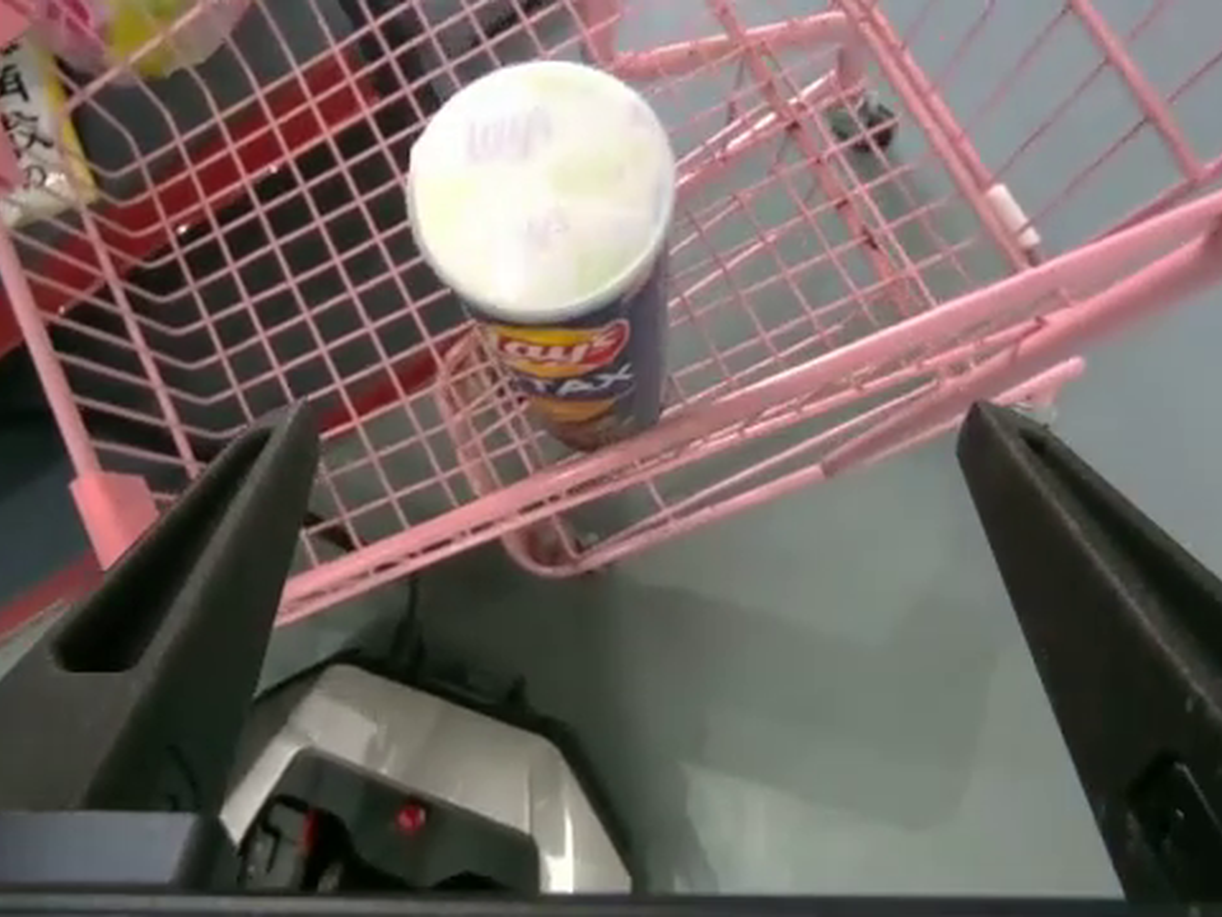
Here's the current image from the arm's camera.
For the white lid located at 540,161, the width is 68 mm.
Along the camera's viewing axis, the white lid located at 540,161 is 216 mm out.
